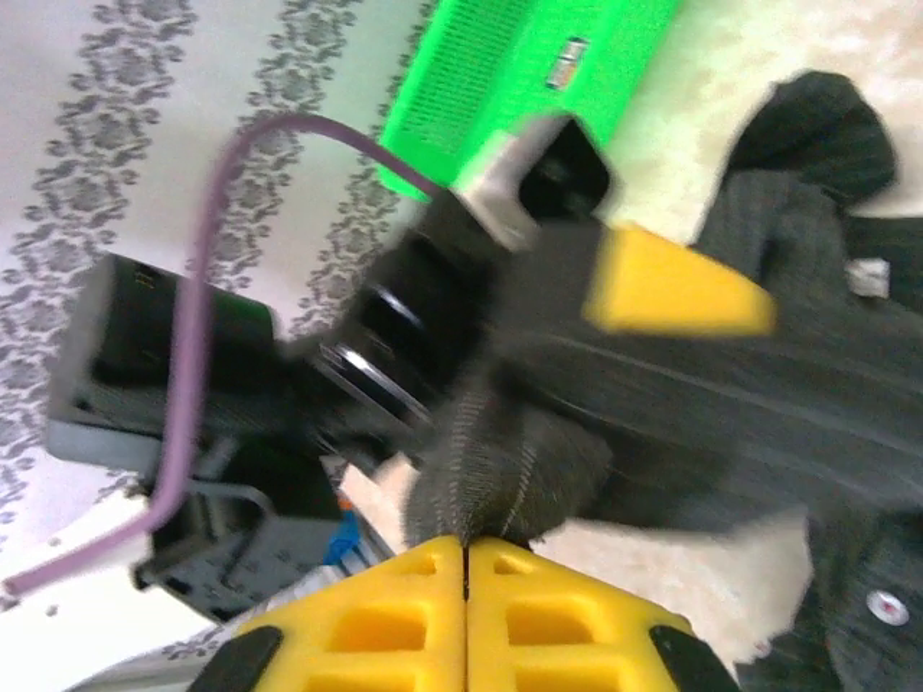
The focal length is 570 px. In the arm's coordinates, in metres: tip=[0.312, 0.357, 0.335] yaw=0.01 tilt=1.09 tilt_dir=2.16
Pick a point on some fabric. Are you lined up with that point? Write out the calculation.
Fabric: pixel (736, 431)
Going straight down, the gripper lands at: (895, 574)
Error right in the picture: about 0.021 m, after correcting for the viewing angle (in raw pixels, the point is left of the landing spot)
Error up in the picture: about 0.031 m
Picture right, in the arm's axes = (cos(yaw), sin(yaw)) = (cos(0.01), sin(0.01)) = (1.000, 0.010)
Picture up, in the arm's axes = (-sin(yaw), cos(yaw)) = (-0.010, 1.000)
Move = error right * picture right + error up * picture up = 0.021 * (1.000, 0.010) + 0.031 * (-0.010, 1.000) = (0.021, 0.031) m
Target = tip + move = (0.312, 0.357) + (0.021, 0.031) = (0.333, 0.388) m
Length of the move = sqrt(0.021^2 + 0.031^2) = 0.037 m
Lined up (within 0.02 m)? 0.037 >= 0.02, so no
